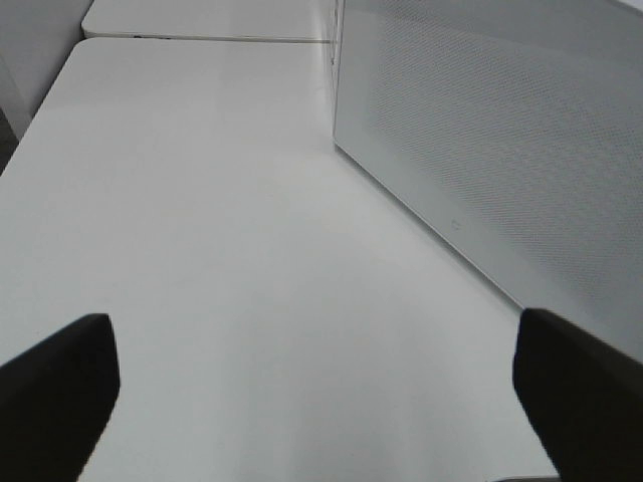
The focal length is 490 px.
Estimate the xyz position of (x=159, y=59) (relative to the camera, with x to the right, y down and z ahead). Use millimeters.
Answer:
(-212, -211, 660)

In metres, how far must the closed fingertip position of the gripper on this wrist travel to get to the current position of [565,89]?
0.220

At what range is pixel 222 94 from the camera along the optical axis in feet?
2.004

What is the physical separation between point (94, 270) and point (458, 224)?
0.310 m

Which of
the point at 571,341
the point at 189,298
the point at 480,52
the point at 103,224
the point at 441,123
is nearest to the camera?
the point at 571,341

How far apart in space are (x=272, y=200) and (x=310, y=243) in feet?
0.220

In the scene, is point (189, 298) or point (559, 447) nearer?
point (559, 447)

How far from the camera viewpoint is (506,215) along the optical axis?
337mm

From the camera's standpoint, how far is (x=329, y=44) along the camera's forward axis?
27.07 inches

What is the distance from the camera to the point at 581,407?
9.7cm

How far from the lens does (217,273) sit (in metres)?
0.433

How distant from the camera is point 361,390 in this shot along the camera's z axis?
14.37 inches

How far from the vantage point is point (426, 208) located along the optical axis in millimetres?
427

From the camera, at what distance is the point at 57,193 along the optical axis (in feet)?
1.621

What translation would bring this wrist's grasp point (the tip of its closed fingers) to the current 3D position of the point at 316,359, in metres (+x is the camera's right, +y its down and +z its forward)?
(-0.002, 0.076, 0.259)

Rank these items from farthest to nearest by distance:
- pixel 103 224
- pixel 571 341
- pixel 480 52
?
pixel 103 224
pixel 480 52
pixel 571 341

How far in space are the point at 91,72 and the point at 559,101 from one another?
57.1cm

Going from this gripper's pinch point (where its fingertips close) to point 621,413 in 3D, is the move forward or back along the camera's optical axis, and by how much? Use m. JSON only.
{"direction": "back", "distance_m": 0.036}

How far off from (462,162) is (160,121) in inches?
14.36

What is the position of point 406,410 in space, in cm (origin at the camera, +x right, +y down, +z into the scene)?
(6.2, 13.6, 35.6)

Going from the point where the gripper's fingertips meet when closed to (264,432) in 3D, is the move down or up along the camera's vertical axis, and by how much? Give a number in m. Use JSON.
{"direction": "down", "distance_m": 0.115}

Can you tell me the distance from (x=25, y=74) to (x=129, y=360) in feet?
1.268

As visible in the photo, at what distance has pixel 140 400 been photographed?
35.7cm

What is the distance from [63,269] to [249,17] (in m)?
0.477

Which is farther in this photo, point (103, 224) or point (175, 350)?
point (103, 224)

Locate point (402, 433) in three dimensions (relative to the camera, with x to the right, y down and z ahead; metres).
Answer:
(0.057, 0.148, 0.345)

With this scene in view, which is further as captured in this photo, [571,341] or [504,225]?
[504,225]
